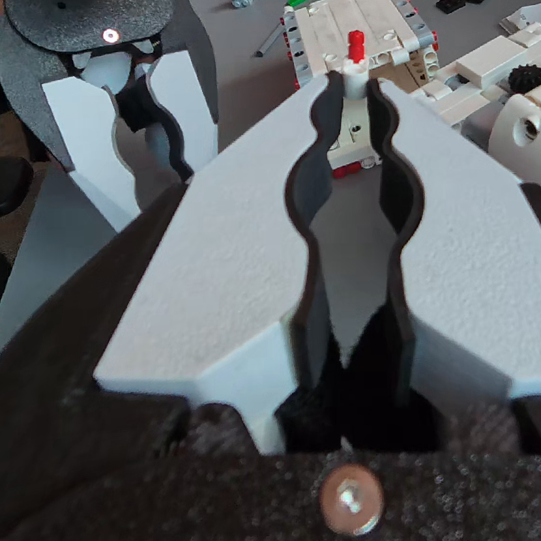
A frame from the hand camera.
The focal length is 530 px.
How far is the spot at pixel column 402, row 497 from where the picture was taken in m? Tell me briefly. About 0.056 metres from the camera.
The spot at pixel column 70, row 171 to the spot at pixel column 139, row 497, how far in m? Tell me briefly. Roughly 0.215 metres.
Distance, the spot at pixel column 216, row 491 to the spot at pixel column 480, row 236 in m? Tell me briefly. Looks like 0.051 metres.
For the log: distance between the spot at pixel column 402, row 497 and the spot at pixel column 23, row 401 in m? Answer in a sentence. They're about 0.045 metres apart.
Which one is less deep in the scene, the spot at pixel column 216, row 491 or the spot at pixel column 480, row 236? Tell me briefly. The spot at pixel column 216, row 491, I think.
